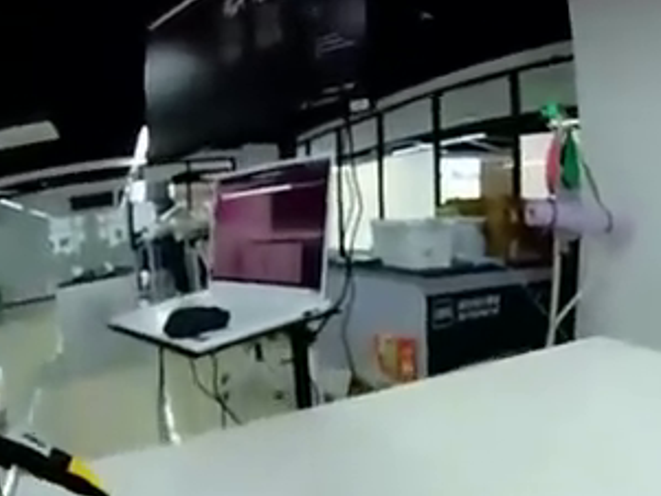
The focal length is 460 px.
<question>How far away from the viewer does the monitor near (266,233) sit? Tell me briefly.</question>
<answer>The monitor near (266,233) sits about 0.84 metres away.</answer>
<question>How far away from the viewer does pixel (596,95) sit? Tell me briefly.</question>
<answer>Pixel (596,95) sits about 2.38 metres away.</answer>
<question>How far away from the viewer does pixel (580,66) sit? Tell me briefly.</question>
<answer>Pixel (580,66) sits about 2.46 metres away.</answer>
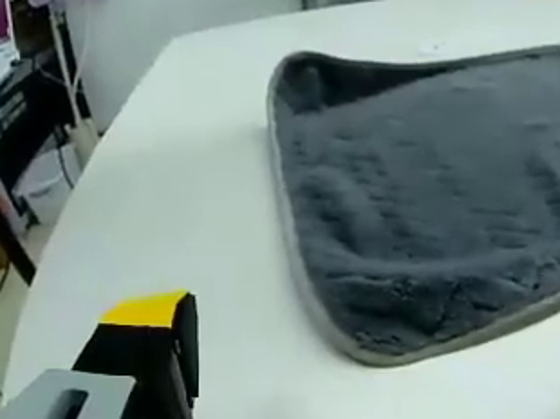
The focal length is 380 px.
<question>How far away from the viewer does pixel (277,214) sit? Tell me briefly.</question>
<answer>Pixel (277,214) sits about 0.26 metres away.</answer>
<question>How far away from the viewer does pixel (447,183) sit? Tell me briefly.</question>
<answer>Pixel (447,183) sits about 0.23 metres away.</answer>
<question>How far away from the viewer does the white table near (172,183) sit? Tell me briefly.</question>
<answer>The white table near (172,183) sits about 0.32 metres away.</answer>
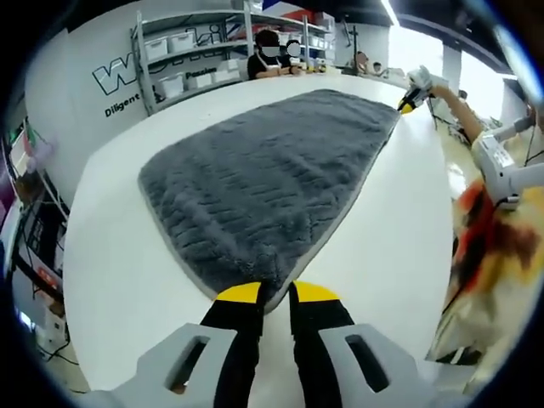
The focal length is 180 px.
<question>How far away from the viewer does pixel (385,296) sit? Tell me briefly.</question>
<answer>Pixel (385,296) sits about 0.11 metres away.</answer>
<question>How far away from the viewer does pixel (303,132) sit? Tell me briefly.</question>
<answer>Pixel (303,132) sits about 0.29 metres away.</answer>
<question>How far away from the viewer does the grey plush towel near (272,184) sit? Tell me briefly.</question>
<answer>The grey plush towel near (272,184) sits about 0.20 metres away.</answer>
